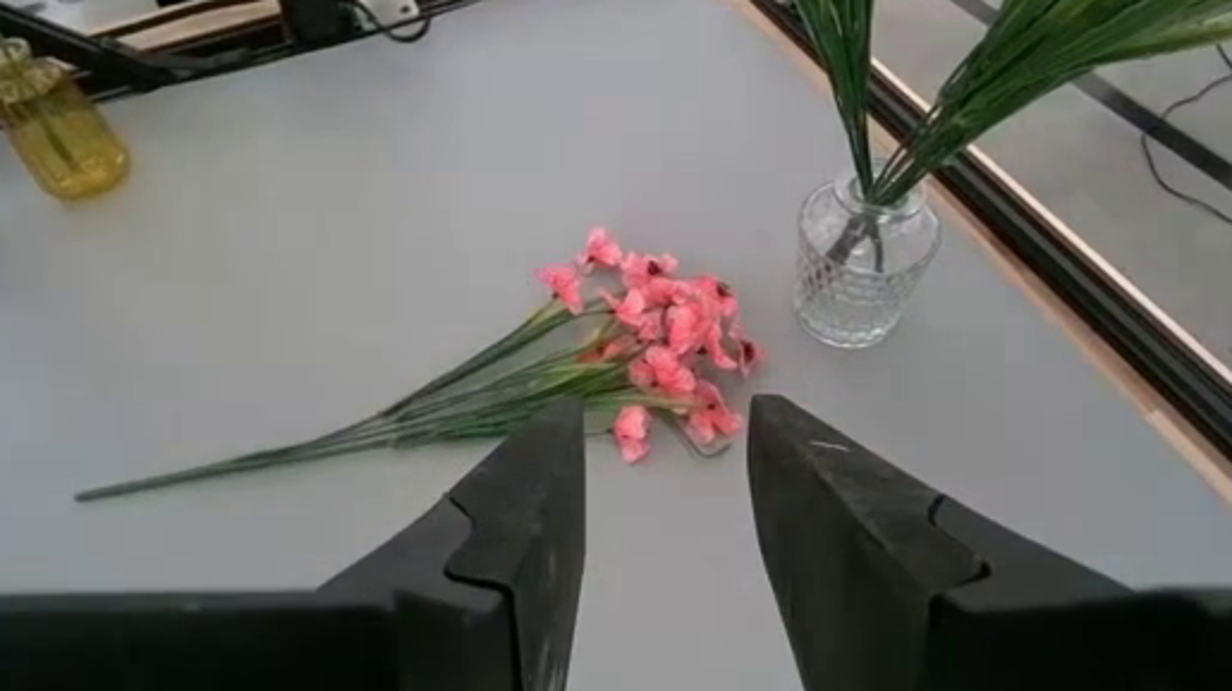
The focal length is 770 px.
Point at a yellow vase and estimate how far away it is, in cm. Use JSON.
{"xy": [70, 149], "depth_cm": 58.6}
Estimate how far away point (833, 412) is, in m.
0.436
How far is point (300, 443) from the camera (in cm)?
44.3
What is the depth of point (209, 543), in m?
0.407
